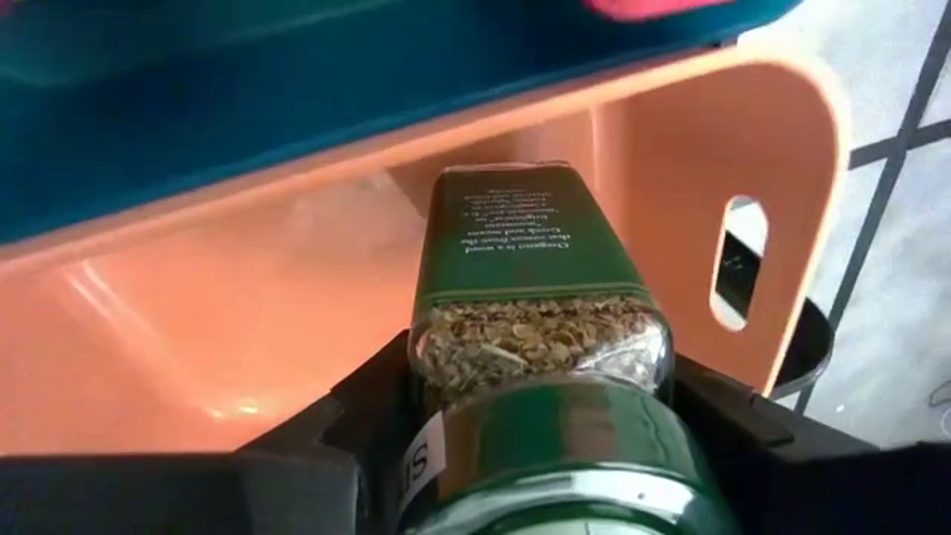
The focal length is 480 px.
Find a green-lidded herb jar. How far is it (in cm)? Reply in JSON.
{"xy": [537, 306], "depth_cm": 7.9}
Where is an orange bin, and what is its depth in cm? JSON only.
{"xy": [196, 306], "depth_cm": 16.6}
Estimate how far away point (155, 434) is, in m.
0.161
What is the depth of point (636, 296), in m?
0.081
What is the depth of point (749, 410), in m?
0.068
